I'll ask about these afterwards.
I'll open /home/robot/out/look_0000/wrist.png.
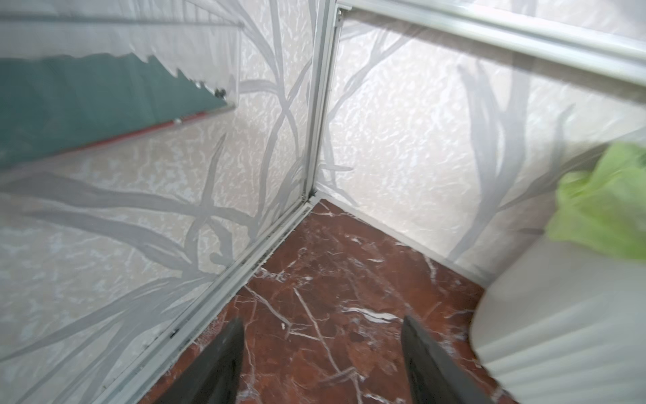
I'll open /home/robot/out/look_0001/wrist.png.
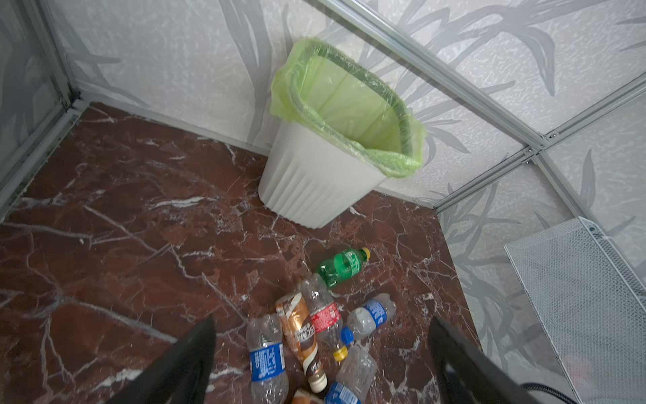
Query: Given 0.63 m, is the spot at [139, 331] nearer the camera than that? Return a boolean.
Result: True
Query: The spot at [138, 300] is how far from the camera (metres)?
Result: 0.374 m.
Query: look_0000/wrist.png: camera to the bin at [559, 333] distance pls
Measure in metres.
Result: 0.250 m.
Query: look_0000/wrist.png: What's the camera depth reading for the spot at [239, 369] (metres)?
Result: 0.089 m.
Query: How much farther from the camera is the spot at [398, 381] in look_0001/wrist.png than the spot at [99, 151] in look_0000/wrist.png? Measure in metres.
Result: 0.310 m.
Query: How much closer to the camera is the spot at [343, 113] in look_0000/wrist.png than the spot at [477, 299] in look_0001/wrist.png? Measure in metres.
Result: 0.301 m.
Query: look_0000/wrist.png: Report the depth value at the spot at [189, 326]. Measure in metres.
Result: 0.360 m.
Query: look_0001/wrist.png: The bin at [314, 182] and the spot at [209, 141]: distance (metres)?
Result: 0.337 m.
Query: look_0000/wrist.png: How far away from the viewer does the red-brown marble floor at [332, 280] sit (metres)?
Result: 0.438 m.
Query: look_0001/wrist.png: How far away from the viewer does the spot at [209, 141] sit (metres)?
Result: 0.584 m.
